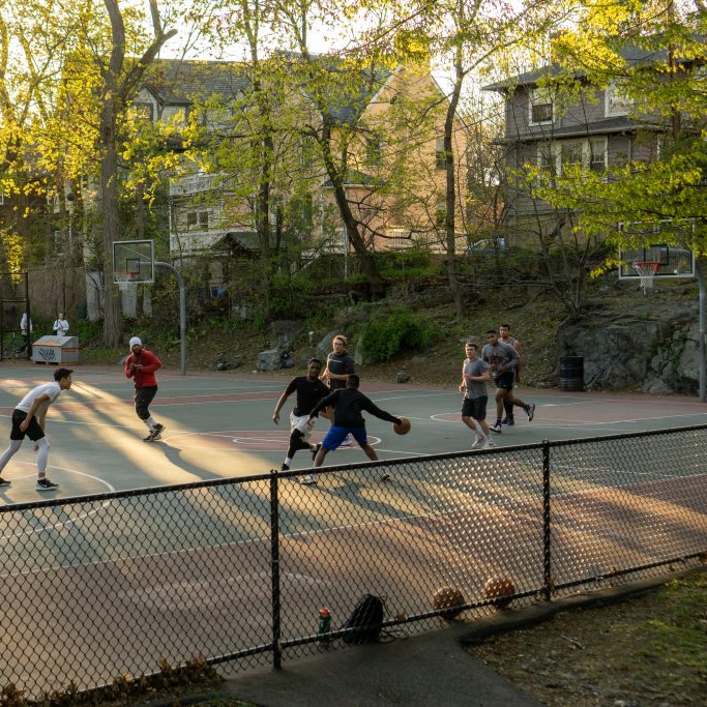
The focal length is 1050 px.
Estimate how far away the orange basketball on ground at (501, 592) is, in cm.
764.5
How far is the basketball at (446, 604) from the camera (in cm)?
737.5
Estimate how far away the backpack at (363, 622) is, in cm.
681.6
